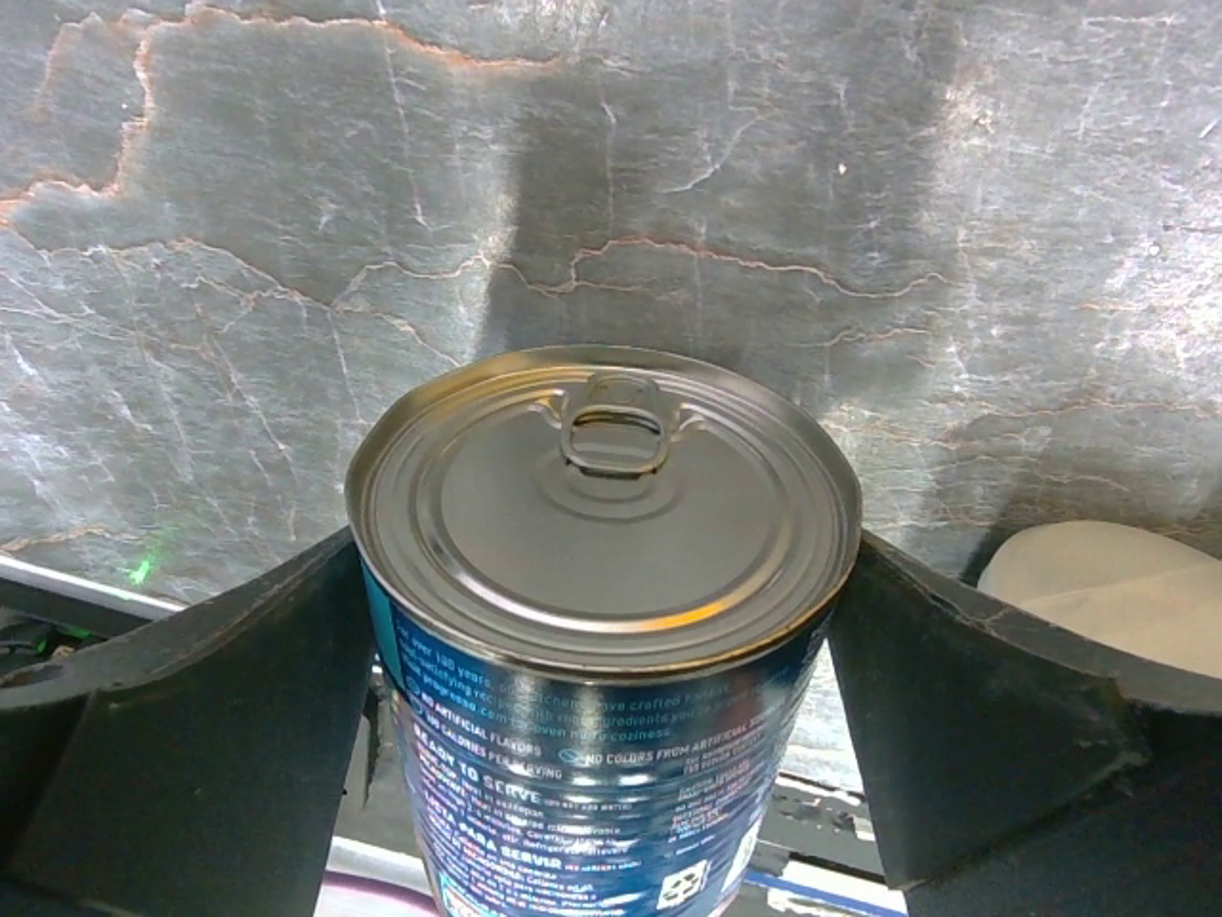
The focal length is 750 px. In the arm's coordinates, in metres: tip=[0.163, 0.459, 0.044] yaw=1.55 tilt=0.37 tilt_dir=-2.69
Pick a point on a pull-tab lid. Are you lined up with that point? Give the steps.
Pull-tab lid: at (579, 511)
Spot straight below the gripper: (601, 545)
Error right in the picture: about 0.001 m
Error up in the picture: about 0.025 m
Picture right, in the arm's axes = (cos(yaw), sin(yaw)) = (cos(1.55), sin(1.55)) = (0.021, 1.000)
Picture up, in the arm's axes = (-sin(yaw), cos(yaw)) = (-1.000, 0.021)
Move = error right * picture right + error up * picture up = 0.001 * (0.021, 1.000) + 0.025 * (-1.000, 0.021) = (-0.025, 0.002) m
Target = tip + move = (0.163, 0.459) + (-0.025, 0.002) = (0.138, 0.461) m
Distance to move = sqrt((-0.025)^2 + 0.002^2) = 0.025 m
Lined up (within 0.02 m)? 0.025 >= 0.02, so no
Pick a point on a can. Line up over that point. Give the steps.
Can: at (608, 535)
Spot straight below the gripper: (601, 545)
Error right in the picture: about 0.006 m
Error up in the picture: about 0.024 m
Picture right, in the arm's axes = (cos(yaw), sin(yaw)) = (cos(1.55), sin(1.55)) = (0.021, 1.000)
Picture up, in the arm's axes = (-sin(yaw), cos(yaw)) = (-1.000, 0.021)
Move = error right * picture right + error up * picture up = 0.006 * (0.021, 1.000) + 0.024 * (-1.000, 0.021) = (-0.024, 0.007) m
Target = tip + move = (0.163, 0.459) + (-0.024, 0.007) = (0.139, 0.466) m
Distance to move = sqrt((-0.024)^2 + 0.007^2) = 0.025 m
Already lined up (within 0.02 m)? 0.025 >= 0.02, so no
